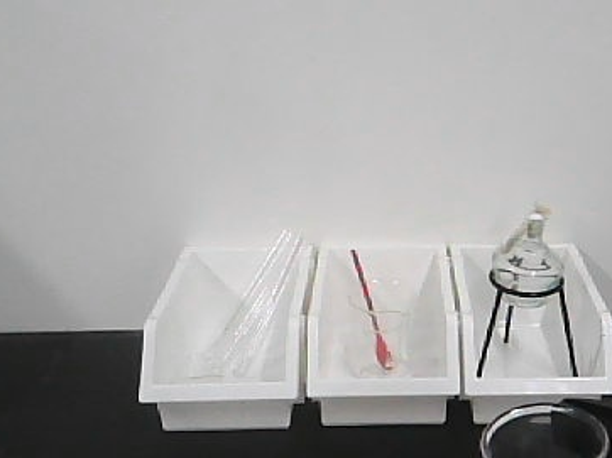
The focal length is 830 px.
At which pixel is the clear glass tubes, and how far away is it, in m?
(247, 355), 0.966 m
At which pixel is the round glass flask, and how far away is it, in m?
(528, 271), 0.915 m
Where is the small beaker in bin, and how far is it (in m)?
(396, 328), 0.993 m
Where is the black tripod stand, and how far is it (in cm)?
(562, 284), 96.4 cm
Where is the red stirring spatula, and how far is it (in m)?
(386, 359), 0.960 m
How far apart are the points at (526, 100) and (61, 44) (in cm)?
51.9
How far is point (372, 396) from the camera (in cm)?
83.8
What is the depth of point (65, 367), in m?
0.989
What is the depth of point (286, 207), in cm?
99.0
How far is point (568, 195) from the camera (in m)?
0.994
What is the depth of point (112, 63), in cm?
92.0
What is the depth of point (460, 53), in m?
0.922
